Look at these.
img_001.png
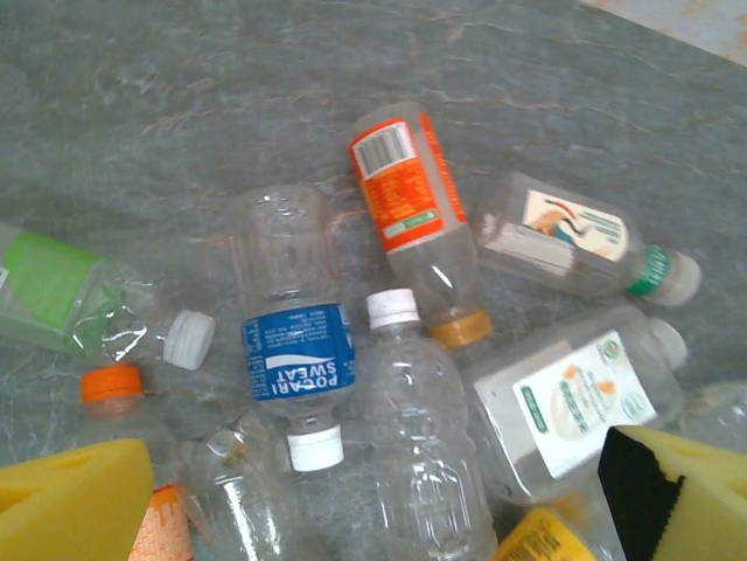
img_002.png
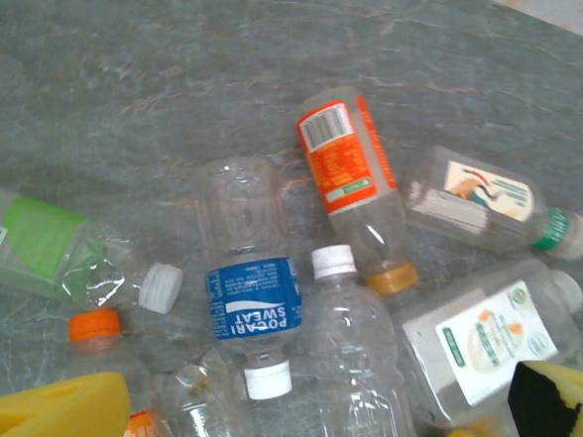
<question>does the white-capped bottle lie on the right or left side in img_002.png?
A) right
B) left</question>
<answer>A</answer>
